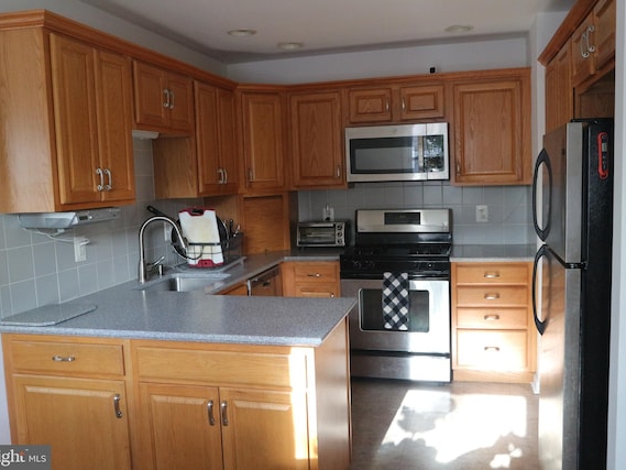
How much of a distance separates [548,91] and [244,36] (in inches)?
78.5

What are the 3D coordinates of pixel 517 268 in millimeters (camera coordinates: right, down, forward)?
(1358, 219, 3649)

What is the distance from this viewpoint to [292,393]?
202 centimetres

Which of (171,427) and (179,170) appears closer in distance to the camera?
(171,427)

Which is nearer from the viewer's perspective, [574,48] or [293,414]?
[293,414]

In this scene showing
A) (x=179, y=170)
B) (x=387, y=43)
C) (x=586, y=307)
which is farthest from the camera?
(x=387, y=43)

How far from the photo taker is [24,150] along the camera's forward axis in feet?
7.66

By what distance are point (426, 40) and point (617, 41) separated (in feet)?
7.88

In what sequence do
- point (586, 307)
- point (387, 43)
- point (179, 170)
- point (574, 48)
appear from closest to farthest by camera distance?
1. point (586, 307)
2. point (574, 48)
3. point (179, 170)
4. point (387, 43)

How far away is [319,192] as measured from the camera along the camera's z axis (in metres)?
4.61

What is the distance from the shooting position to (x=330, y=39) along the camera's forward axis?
3887mm

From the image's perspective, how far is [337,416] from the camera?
7.66ft

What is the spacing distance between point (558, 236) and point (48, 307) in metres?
2.23

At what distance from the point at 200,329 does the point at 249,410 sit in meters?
0.35

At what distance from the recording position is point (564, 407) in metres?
2.06

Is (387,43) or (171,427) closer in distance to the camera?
(171,427)

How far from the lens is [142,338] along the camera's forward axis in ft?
7.10

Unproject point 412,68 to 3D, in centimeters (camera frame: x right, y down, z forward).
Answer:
(77, -128, 427)

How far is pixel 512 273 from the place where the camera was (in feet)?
12.0

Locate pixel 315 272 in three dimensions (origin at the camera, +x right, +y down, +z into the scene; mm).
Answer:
(17, 272, 4032)

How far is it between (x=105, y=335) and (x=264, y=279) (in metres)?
1.59

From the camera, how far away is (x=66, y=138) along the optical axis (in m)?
2.38

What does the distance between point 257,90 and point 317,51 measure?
586 mm
